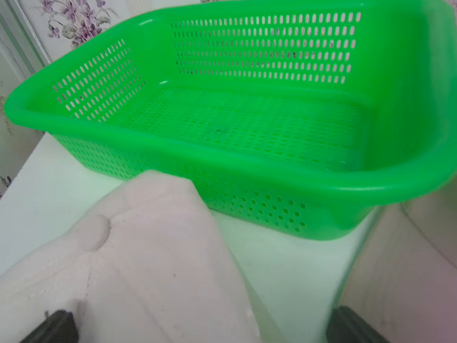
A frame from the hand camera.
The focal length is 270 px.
State the distance between the gripper fingertips and the basket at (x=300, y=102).
=> 0.288 metres
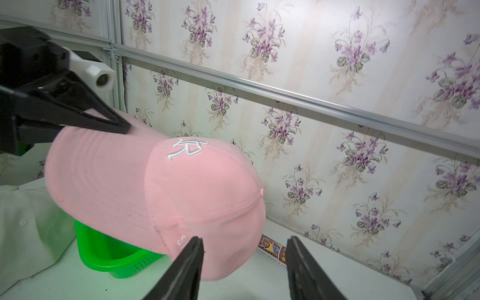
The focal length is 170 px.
State the distance between the gripper fingertips and the green perforated basket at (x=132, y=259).
=> 0.299 metres
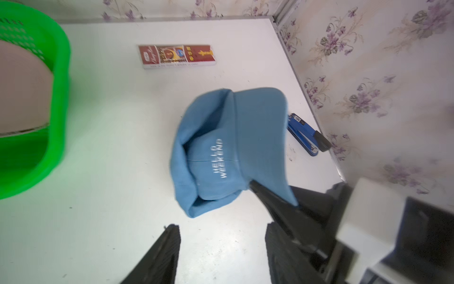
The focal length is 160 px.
State the distance between the gripper fingertips and the blue fabric baseball cap.
=> 0.104 metres
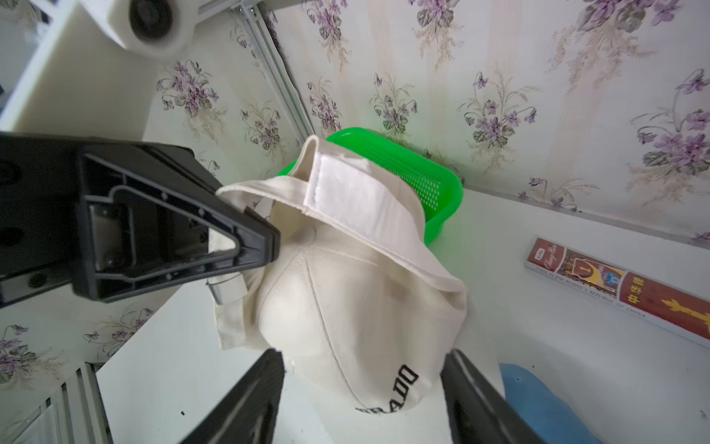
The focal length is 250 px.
State the distance between the gripper fingertips and the green basket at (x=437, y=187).
=> 0.410 metres
